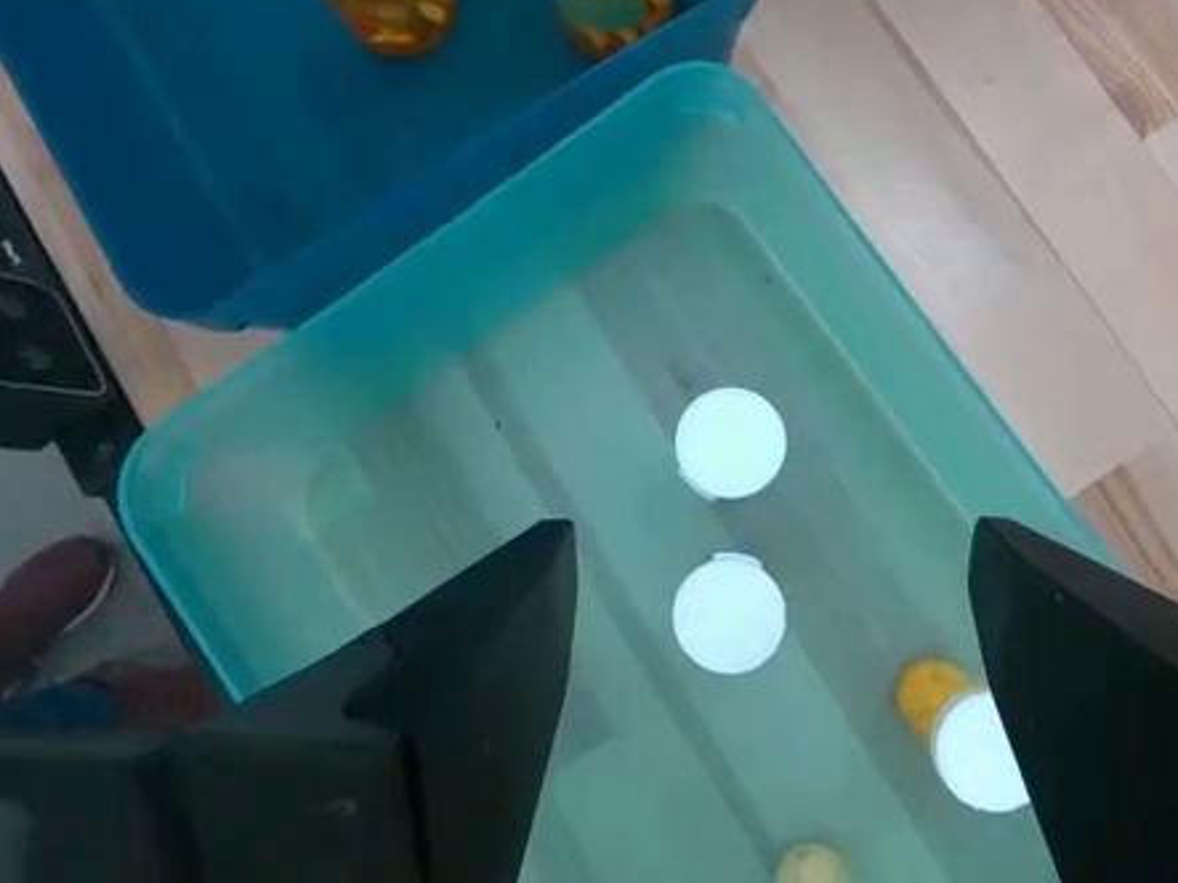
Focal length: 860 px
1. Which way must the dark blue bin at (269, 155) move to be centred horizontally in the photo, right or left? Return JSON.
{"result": "right"}
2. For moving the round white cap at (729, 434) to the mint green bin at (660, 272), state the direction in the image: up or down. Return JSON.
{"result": "up"}
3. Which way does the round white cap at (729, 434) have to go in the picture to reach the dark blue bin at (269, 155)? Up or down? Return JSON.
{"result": "up"}
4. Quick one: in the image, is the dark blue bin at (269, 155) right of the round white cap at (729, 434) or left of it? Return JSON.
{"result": "left"}
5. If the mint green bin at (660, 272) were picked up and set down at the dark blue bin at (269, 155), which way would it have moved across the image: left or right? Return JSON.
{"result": "left"}
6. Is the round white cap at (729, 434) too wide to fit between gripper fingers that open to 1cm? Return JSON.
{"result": true}
